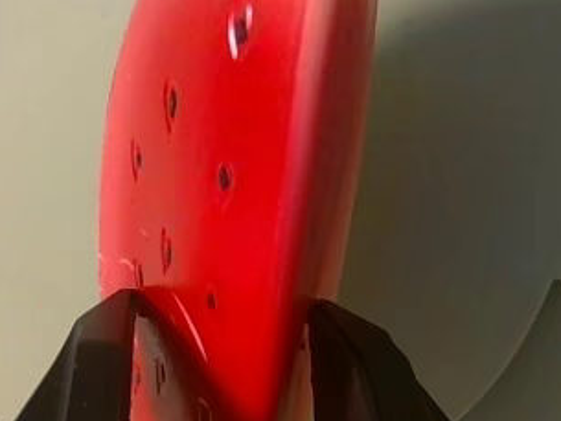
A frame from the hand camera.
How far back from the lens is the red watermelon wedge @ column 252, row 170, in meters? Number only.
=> 0.095
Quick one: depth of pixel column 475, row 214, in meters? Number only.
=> 0.151
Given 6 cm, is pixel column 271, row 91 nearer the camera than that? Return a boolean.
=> false
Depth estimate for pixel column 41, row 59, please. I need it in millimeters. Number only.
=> 178
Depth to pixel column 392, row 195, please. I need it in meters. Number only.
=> 0.156
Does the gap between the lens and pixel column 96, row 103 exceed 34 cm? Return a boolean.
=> false
